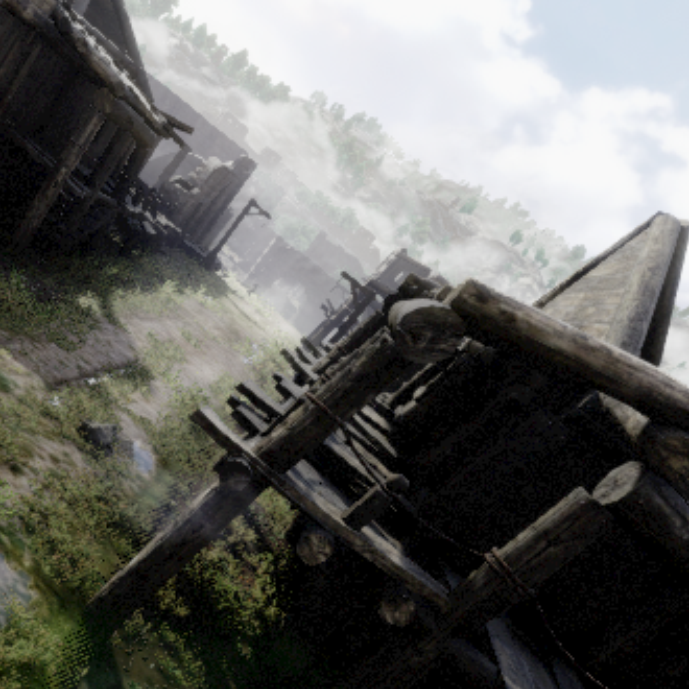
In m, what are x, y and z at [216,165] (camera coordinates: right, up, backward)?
(-6.38, 8.59, -32.43)

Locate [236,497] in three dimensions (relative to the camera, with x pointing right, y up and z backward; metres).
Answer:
(-1.11, -1.57, -6.63)

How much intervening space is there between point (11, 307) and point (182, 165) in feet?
124

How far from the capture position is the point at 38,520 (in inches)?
290

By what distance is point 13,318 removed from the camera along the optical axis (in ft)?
39.3

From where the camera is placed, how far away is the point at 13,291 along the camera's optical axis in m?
12.6

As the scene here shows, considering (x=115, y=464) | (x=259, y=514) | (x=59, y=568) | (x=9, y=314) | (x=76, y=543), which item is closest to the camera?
(x=59, y=568)

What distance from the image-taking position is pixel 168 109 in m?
55.5

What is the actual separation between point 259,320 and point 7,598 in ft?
96.1

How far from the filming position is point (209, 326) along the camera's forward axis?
24203mm

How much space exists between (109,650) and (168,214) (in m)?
22.5

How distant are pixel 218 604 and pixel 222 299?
2409 cm

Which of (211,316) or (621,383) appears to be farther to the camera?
(211,316)

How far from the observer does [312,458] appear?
340 inches

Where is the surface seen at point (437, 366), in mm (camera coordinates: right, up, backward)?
(2204, -608, -17699)

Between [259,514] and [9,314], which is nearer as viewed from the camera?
[9,314]

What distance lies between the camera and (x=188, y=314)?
2351 centimetres

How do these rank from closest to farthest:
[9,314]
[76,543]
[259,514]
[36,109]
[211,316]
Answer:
1. [76,543]
2. [9,314]
3. [259,514]
4. [36,109]
5. [211,316]

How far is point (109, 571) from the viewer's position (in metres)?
7.77

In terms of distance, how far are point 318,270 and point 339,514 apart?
52195 mm

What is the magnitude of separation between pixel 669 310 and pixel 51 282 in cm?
1335

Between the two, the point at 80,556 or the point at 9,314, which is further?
the point at 9,314

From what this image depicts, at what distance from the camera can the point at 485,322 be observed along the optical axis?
21.9 ft
